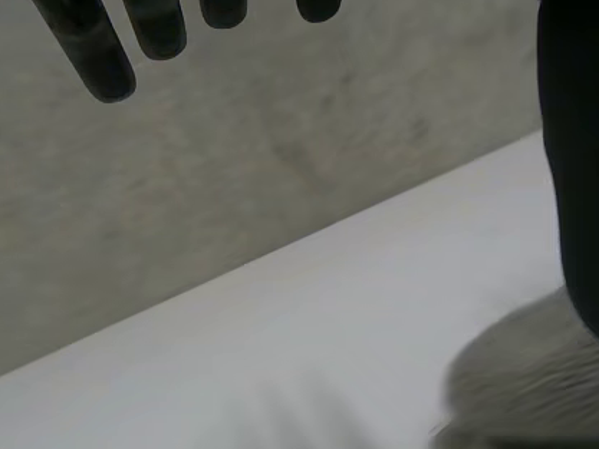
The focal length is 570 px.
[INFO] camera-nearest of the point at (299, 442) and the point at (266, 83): the point at (299, 442)
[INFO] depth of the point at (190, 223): 696 mm
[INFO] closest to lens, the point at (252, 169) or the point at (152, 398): the point at (152, 398)
